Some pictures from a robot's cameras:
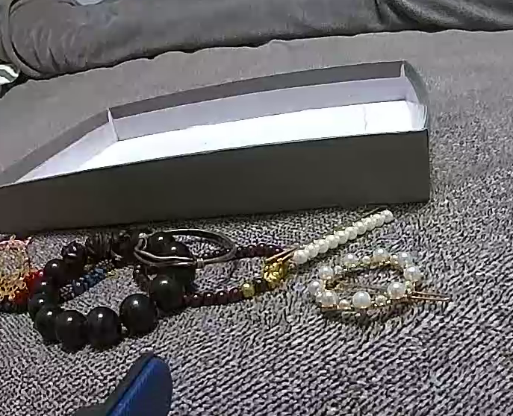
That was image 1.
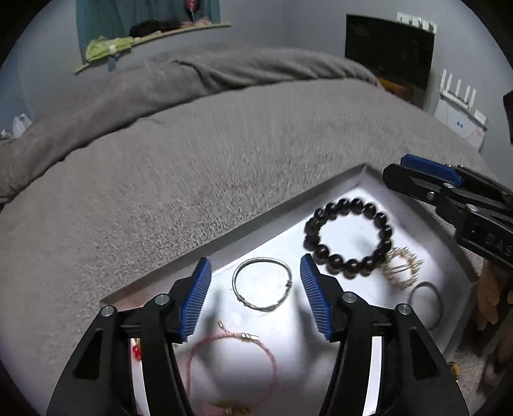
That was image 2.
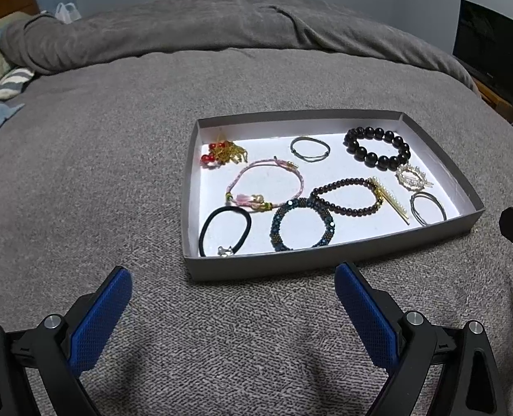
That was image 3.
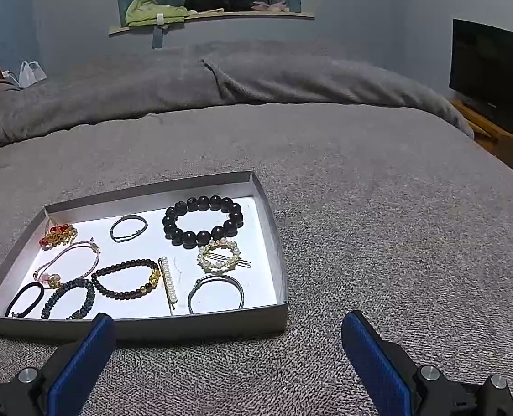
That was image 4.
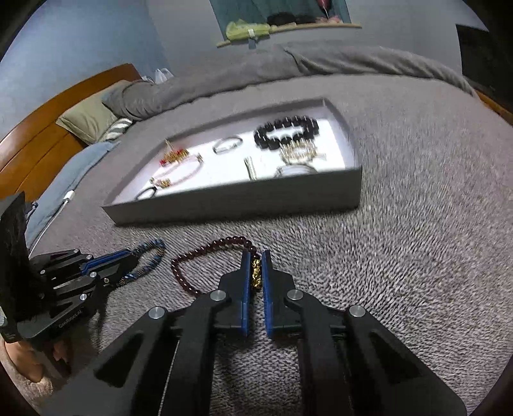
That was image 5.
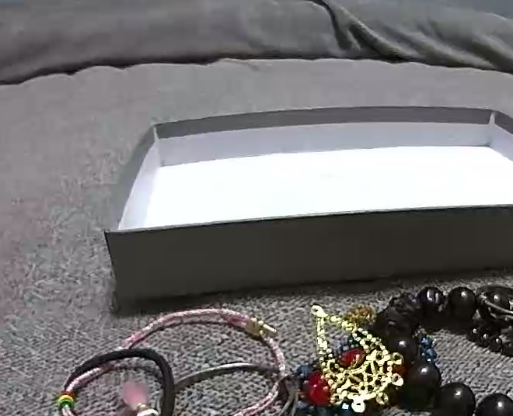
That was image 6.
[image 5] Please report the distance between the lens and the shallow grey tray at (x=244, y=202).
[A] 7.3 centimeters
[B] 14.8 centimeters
[B]
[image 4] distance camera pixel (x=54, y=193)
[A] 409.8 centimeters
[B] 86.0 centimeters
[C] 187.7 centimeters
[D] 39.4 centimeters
[D]
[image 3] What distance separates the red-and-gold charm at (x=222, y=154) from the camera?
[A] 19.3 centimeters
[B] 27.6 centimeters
[B]
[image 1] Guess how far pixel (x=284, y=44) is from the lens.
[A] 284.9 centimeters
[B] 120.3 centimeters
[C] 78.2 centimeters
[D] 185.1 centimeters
[C]
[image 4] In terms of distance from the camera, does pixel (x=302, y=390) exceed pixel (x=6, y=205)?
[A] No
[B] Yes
[A]
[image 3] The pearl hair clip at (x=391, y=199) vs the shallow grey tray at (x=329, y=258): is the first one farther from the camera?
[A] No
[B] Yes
[B]
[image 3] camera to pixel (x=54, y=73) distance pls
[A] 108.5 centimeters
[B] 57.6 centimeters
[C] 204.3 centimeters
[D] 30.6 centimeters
[B]
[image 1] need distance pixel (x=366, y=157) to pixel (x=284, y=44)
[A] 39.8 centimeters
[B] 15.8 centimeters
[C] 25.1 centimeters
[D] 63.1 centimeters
[D]
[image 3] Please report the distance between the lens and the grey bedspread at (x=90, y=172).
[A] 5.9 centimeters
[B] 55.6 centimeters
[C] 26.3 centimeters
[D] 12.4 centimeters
[C]
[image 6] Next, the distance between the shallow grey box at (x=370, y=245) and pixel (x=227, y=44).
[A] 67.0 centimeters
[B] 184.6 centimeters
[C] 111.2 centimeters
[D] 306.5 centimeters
[A]
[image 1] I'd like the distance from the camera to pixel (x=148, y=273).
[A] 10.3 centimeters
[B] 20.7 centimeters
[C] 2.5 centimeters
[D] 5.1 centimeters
[B]
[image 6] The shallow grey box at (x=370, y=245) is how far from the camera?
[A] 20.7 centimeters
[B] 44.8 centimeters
[A]
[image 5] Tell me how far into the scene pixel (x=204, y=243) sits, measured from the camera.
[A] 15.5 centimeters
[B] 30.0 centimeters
[A]
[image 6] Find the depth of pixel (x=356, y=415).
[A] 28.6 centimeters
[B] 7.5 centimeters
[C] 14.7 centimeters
[C]
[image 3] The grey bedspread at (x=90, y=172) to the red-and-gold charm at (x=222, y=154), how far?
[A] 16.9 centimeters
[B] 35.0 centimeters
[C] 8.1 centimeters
[A]
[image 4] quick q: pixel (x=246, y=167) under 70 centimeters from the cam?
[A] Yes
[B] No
[A]
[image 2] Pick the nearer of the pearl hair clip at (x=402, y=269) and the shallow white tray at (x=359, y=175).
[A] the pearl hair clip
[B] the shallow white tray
[A]
